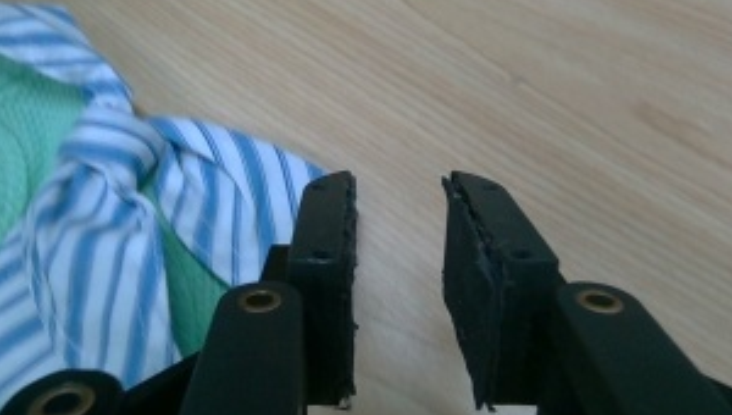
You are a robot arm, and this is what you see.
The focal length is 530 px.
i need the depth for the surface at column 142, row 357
9.7cm
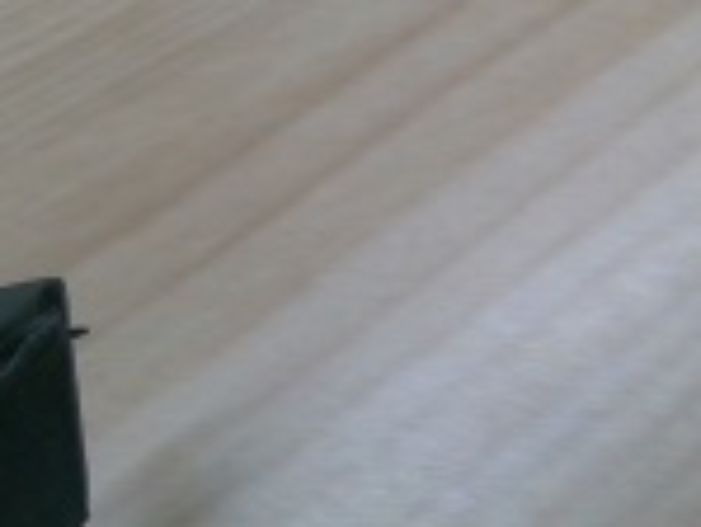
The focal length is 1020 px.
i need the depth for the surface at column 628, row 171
13.8cm
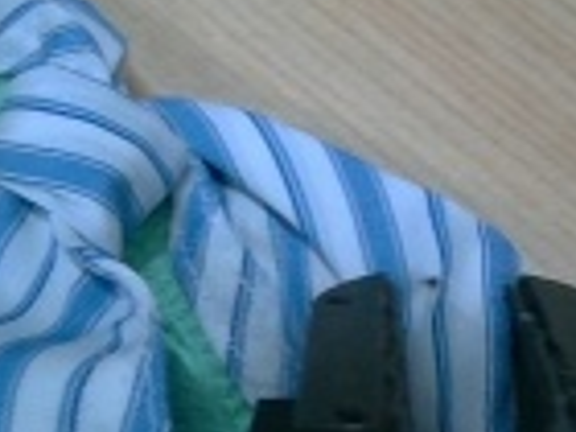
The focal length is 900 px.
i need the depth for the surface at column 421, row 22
13.5cm
